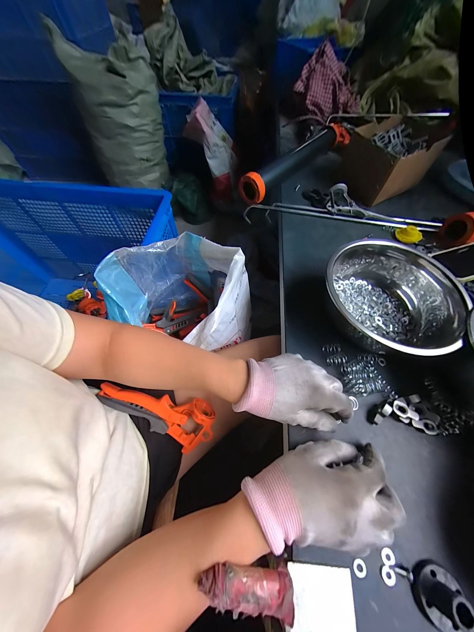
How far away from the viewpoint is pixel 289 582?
173 millimetres

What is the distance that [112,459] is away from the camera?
0.270m

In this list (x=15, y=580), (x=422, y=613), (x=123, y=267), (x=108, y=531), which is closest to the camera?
(x=15, y=580)

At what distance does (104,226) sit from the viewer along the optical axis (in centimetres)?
73.5

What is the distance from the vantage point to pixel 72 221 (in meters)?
0.727

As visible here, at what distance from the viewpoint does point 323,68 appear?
2.192ft

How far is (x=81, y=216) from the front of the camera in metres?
0.698

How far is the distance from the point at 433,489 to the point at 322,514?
0.163 metres

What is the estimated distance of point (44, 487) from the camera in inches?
6.64

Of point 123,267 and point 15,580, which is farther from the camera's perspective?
point 123,267

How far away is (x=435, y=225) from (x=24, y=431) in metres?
0.736

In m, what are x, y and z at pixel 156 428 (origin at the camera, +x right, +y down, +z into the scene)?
(-0.131, 0.183, 0.328)

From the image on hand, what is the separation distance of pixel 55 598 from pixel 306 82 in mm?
1248

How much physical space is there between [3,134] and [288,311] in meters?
2.110

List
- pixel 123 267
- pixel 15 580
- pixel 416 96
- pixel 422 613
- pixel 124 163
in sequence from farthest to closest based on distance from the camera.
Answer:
pixel 124 163 → pixel 416 96 → pixel 123 267 → pixel 422 613 → pixel 15 580

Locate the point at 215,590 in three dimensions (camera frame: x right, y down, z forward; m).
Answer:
(-0.018, 0.225, 0.166)

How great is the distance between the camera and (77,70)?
86.2cm

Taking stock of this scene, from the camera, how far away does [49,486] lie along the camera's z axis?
0.172 m

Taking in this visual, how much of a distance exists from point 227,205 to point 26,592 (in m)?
1.481

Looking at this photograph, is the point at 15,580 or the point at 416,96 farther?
the point at 416,96

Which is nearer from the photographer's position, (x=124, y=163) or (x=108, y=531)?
(x=108, y=531)

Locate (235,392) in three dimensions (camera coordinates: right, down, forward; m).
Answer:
(-0.002, 0.087, 0.231)

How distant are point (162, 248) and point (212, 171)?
973mm
